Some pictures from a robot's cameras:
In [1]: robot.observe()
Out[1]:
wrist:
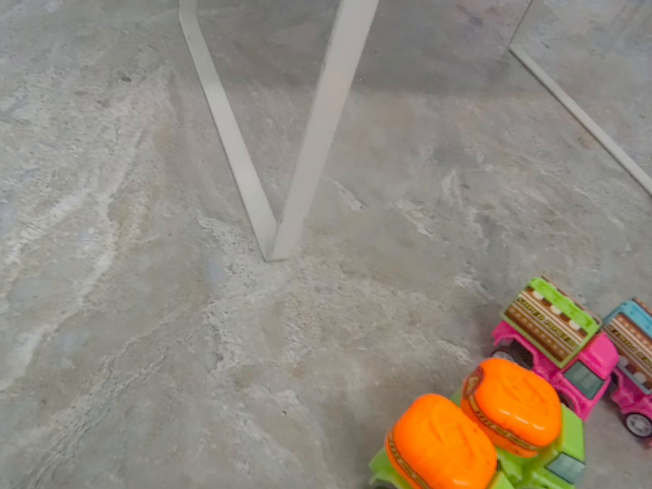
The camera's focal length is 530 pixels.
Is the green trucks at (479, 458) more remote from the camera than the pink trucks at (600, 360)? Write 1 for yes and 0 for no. 0
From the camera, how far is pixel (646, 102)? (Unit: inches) Around 19.3 in.
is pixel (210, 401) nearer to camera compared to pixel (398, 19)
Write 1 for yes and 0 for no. 1
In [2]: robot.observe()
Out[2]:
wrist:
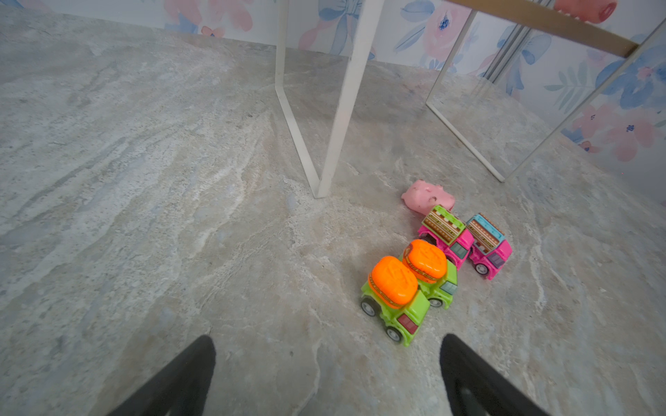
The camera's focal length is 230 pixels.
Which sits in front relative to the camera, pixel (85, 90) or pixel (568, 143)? Pixel (85, 90).
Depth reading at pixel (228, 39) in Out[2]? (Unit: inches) Around 15.9 in.
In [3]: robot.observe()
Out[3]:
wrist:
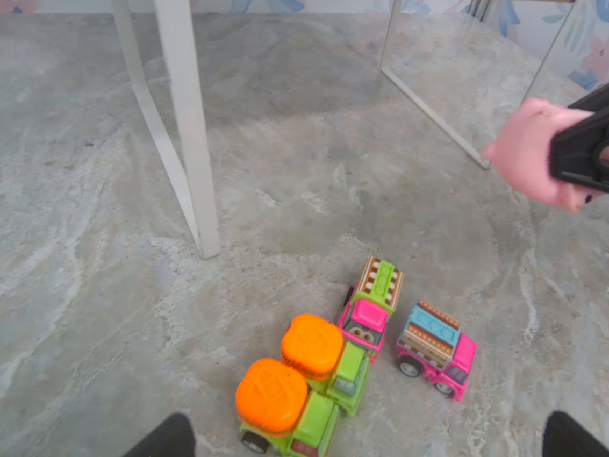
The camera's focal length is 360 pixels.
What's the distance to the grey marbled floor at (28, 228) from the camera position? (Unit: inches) Around 10.1 in.
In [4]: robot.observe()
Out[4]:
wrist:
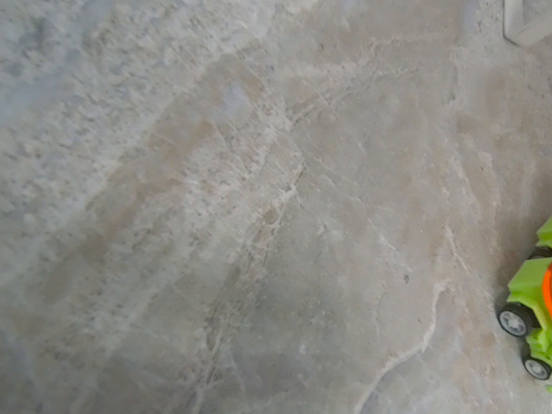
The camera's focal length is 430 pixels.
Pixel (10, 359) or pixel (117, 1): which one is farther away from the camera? Pixel (117, 1).
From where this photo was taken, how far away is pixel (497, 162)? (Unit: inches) Around 6.8 in.
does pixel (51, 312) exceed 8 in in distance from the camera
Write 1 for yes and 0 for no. 0
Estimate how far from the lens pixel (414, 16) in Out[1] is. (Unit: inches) Around 18.5 in.
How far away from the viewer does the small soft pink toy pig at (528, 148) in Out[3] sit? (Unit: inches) Around 4.5 in.
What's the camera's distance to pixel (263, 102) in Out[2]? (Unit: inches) Around 12.2 in.
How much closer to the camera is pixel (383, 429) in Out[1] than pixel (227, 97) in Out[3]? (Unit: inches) 7.2 in.
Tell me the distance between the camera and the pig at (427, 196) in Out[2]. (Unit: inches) Around 9.2 in.
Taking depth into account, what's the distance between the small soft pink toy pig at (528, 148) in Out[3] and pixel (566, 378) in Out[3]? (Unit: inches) Around 7.3 in.
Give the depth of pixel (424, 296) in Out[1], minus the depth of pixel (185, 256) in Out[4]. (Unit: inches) 5.2 in.
